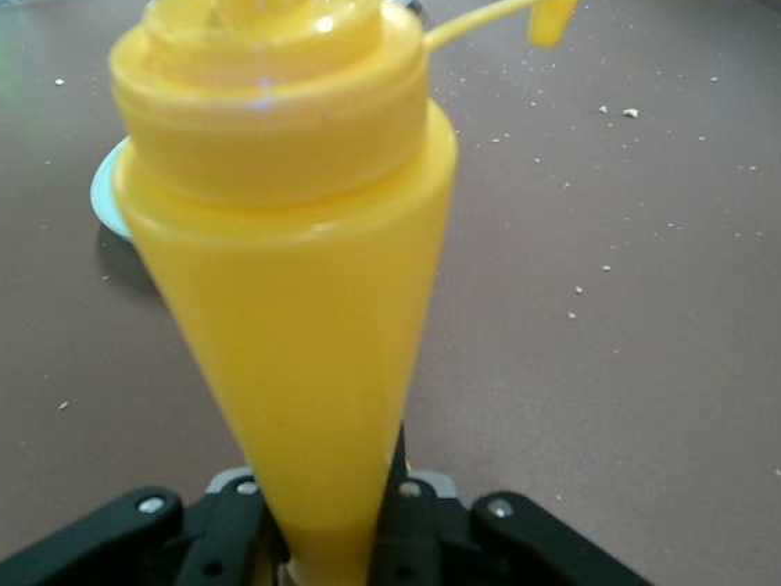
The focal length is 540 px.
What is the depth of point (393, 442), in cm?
10.3
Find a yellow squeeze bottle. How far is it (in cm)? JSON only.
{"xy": [286, 165], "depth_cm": 5.7}
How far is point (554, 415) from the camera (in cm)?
19.1
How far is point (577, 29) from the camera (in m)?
0.466
